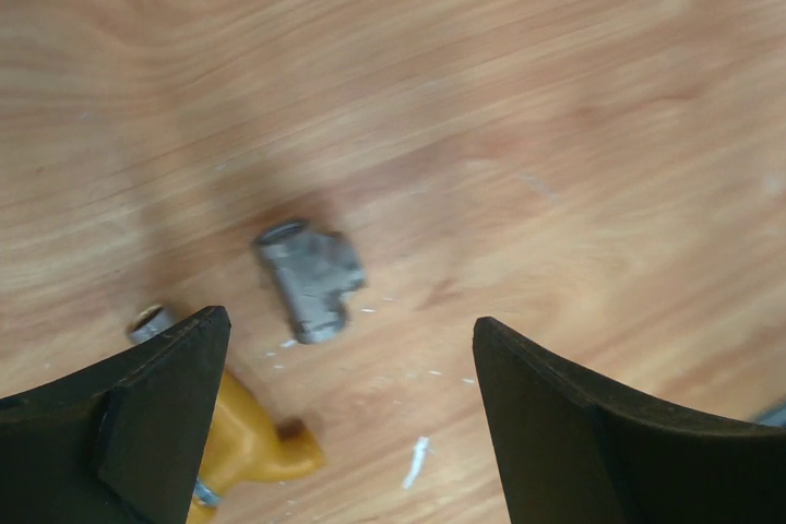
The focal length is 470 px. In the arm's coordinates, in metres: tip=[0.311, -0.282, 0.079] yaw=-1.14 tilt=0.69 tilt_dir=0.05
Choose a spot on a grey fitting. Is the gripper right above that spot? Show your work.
Grey fitting: at (310, 261)
Spot straight below the gripper: (323, 291)
Gap right in the picture: about -0.005 m
Gap up in the picture: about 0.012 m
Picture right, in the arm's axes = (cos(yaw), sin(yaw)) = (cos(-1.14), sin(-1.14)) = (0.418, -0.909)
Picture up, in the arm's axes = (-sin(yaw), cos(yaw)) = (0.909, 0.418)
Move = gap right * picture right + gap up * picture up = -0.005 * (0.418, -0.909) + 0.012 * (0.909, 0.418) = (0.009, 0.010) m
New position = tip + move = (0.311, -0.282) + (0.009, 0.010) = (0.320, -0.272) m
Distance to move = sqrt(0.009^2 + 0.010^2) = 0.013 m
Lined up (within 0.02 m)? 0.013 < 0.02, so yes
